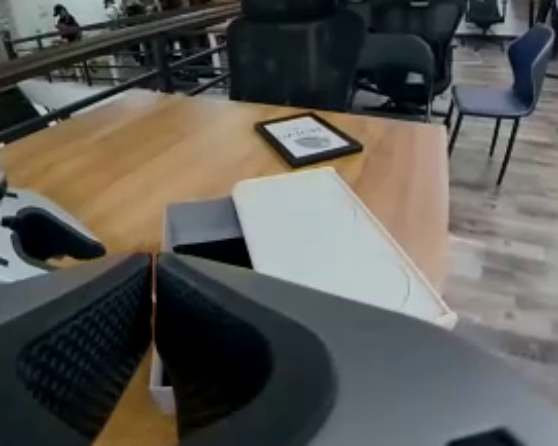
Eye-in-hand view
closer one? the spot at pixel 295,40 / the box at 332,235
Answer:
box at 332,235
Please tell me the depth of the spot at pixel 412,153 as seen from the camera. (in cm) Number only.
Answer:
61
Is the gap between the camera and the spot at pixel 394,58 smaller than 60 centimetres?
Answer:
no
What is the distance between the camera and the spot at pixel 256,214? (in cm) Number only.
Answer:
37
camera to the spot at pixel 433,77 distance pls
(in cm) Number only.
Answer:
140
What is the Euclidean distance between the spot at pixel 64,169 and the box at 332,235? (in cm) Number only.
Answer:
56
